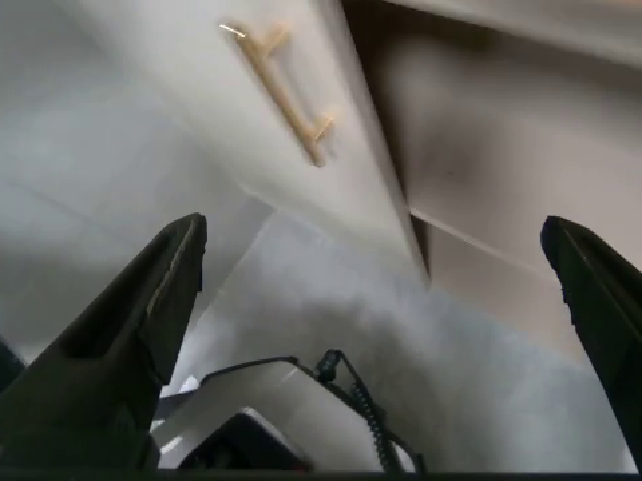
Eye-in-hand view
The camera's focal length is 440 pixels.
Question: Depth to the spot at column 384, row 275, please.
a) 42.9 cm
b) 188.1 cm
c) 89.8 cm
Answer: c

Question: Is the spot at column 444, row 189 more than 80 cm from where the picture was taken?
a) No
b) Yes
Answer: a

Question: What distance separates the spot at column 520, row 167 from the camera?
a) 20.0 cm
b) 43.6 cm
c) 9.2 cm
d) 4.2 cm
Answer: b

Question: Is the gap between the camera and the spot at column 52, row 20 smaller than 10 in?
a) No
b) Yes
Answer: a

